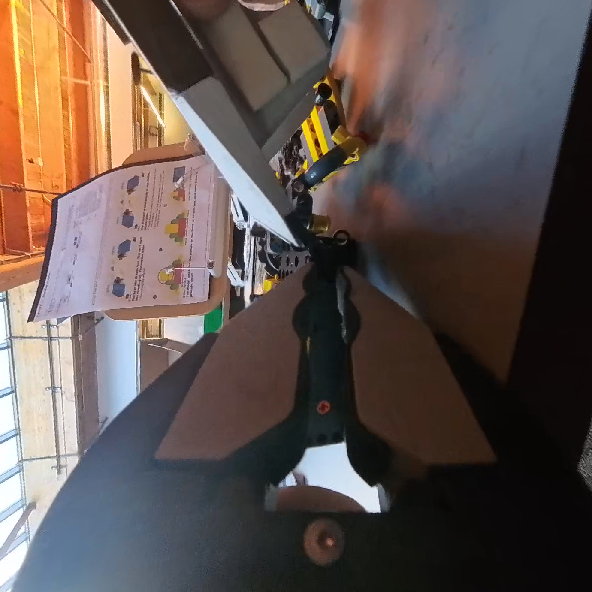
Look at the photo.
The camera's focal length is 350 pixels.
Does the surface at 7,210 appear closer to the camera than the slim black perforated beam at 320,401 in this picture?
No.

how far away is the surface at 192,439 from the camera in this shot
About 7.0 centimetres.

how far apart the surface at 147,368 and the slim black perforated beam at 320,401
About 66.5 centimetres.

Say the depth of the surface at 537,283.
About 7.3 centimetres.

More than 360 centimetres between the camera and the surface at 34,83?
Yes.

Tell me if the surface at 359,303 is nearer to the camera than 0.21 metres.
Yes.

